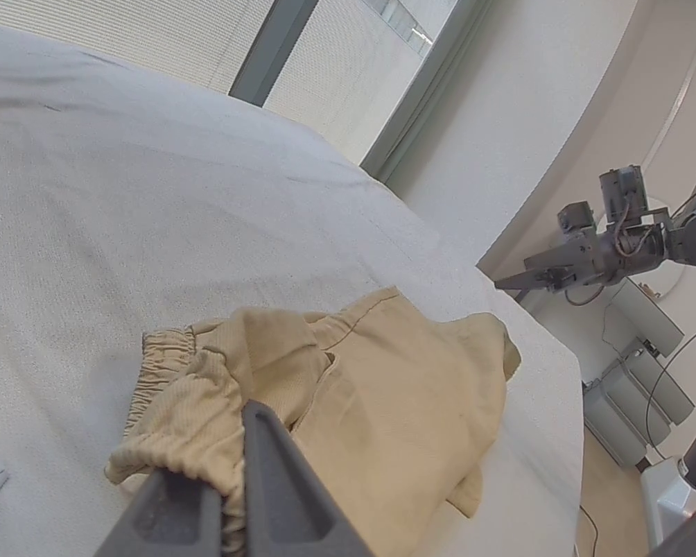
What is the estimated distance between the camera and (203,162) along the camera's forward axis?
1.749 ft

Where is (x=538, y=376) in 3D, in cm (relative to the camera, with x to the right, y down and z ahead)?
(39.5, 20.2, 73.7)

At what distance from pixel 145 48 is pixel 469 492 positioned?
1428mm

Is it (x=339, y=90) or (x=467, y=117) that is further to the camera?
(x=467, y=117)

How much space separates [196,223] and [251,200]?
16.0 cm

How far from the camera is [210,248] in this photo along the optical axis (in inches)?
14.35

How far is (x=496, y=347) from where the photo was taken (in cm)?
39.1

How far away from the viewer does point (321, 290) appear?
0.450 metres

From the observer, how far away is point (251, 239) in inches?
17.22

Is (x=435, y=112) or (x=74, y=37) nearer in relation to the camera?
(x=74, y=37)

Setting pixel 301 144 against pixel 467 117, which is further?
pixel 467 117

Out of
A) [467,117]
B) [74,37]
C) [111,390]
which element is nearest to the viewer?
[111,390]

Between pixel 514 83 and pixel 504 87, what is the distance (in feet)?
0.202

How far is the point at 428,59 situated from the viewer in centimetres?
184.8

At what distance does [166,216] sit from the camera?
13.93 inches

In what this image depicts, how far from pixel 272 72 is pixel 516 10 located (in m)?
1.547

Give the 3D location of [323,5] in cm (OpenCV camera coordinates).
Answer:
(-2.9, -113.0, 126.4)

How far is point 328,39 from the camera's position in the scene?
141.0 cm

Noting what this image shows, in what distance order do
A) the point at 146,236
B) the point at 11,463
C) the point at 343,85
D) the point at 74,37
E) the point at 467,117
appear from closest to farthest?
the point at 11,463
the point at 146,236
the point at 74,37
the point at 343,85
the point at 467,117

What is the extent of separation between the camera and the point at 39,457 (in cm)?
13.1

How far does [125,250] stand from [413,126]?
6.706 feet

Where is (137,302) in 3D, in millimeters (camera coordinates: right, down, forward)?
(-159, 23, 246)

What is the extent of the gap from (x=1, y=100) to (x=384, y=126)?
6.539 ft
